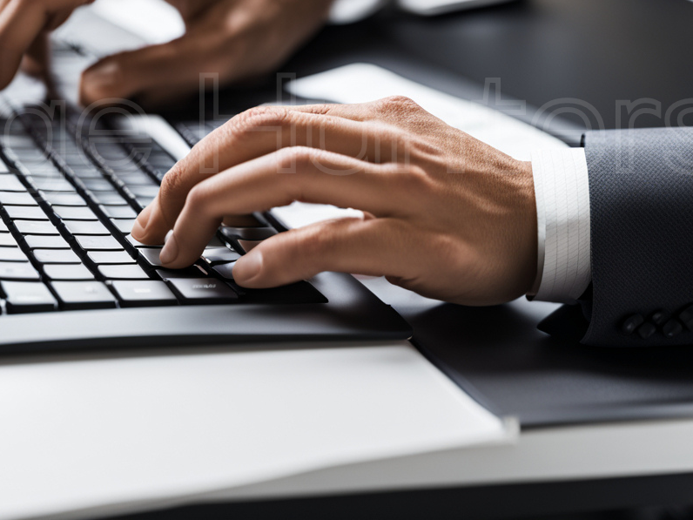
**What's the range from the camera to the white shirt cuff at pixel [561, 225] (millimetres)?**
The camera is 728 mm from the white shirt cuff at pixel [561, 225].

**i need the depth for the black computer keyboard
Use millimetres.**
It's roughly 765 mm from the lens.

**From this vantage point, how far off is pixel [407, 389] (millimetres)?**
It's roughly 660 mm from the lens.

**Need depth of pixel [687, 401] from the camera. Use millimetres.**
I'd estimate 667 mm.

